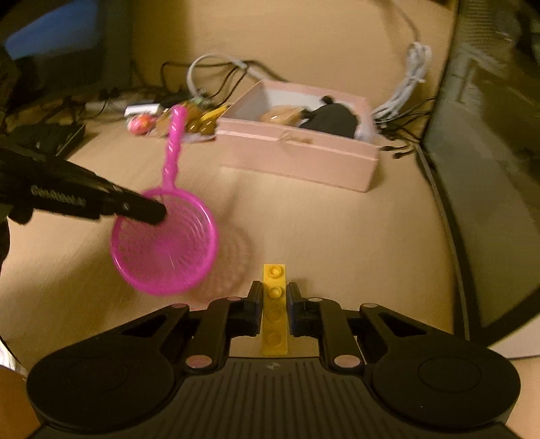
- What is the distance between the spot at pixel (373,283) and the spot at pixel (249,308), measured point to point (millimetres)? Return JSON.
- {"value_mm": 165}
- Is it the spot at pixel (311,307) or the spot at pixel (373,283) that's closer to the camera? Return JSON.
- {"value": "spot at pixel (311,307)"}
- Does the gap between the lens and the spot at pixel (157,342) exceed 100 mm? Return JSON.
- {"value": false}
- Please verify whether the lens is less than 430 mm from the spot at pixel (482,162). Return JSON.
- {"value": true}
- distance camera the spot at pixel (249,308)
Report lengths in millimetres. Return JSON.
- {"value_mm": 98}
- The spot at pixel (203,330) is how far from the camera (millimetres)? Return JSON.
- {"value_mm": 72}
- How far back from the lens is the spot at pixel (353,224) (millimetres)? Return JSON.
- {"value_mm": 272}
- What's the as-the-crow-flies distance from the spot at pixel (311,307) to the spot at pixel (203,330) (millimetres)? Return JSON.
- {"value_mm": 45}
